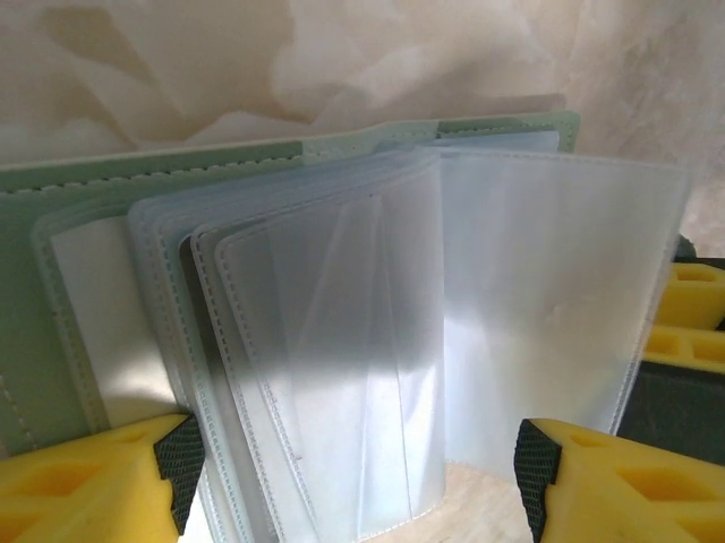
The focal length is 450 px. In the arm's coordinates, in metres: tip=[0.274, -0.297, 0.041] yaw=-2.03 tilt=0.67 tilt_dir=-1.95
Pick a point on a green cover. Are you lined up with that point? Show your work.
Green cover: at (43, 413)
Going straight down, the gripper lands at: (327, 409)
Error right in the image ≈ -0.051 m
Error up in the image ≈ 0.014 m
Image right, in the arm's axes = (cos(yaw), sin(yaw)) = (cos(-2.03), sin(-2.03)) = (-0.443, -0.896)
Image up, in the arm's axes = (-sin(yaw), cos(yaw)) = (0.896, -0.443)
Move = error right × image right + error up × image up = -0.051 × (-0.443, -0.896) + 0.014 × (0.896, -0.443) = (0.035, 0.039) m
Goal = tip + move = (0.274, -0.297) + (0.035, 0.039) = (0.309, -0.258) m
Length of the move = √(0.035² + 0.039²) = 0.052 m
Lined up (within 0.02 m)? 0.052 ≥ 0.02, so no
